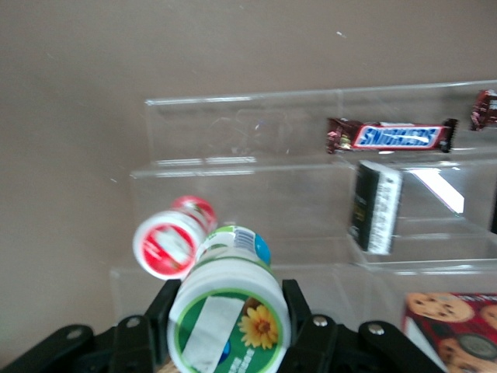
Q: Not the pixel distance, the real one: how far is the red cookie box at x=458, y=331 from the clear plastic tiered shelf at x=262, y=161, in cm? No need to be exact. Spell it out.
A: twenty-seven centimetres
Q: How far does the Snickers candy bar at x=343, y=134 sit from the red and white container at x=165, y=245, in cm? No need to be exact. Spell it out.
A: twenty-three centimetres
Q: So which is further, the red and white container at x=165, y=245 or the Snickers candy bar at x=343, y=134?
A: the Snickers candy bar
